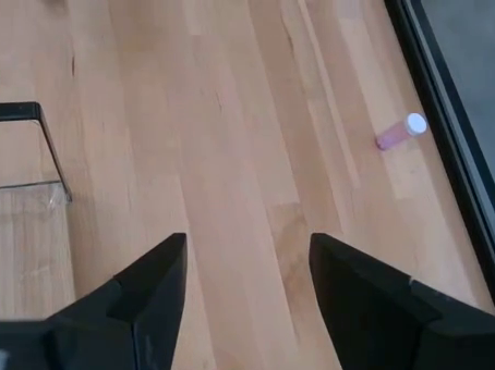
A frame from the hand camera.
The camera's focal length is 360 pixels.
The pink bottle at pixel 402,130 right of the gripper? Write 1 for yes and 0 for no.
Answer:
1
In the direction the fingers point, how far is the pink bottle at pixel 402,130 ahead of the jaws? No need to be exact.
Answer:
About 34 centimeters
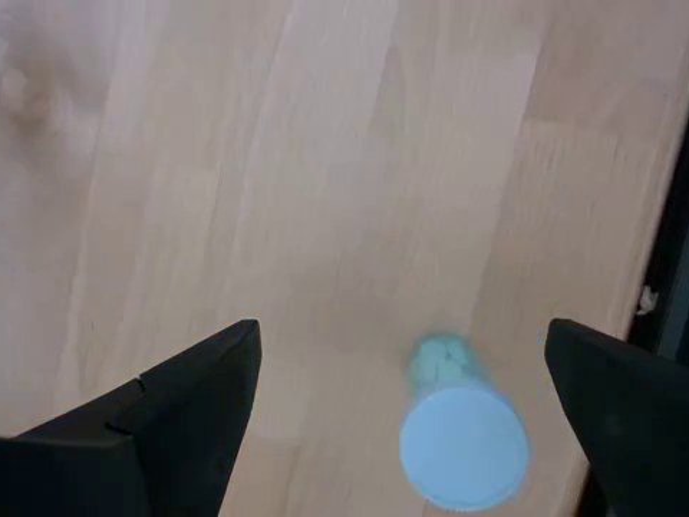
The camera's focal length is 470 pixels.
The white-capped bottle at pixel 461,431 right of the gripper? Write 1 for yes and 0 for no.
Answer:
1
